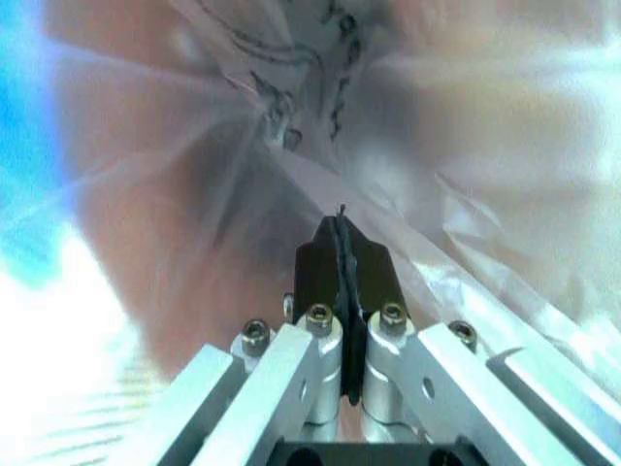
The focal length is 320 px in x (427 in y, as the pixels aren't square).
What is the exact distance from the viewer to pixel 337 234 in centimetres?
12.7
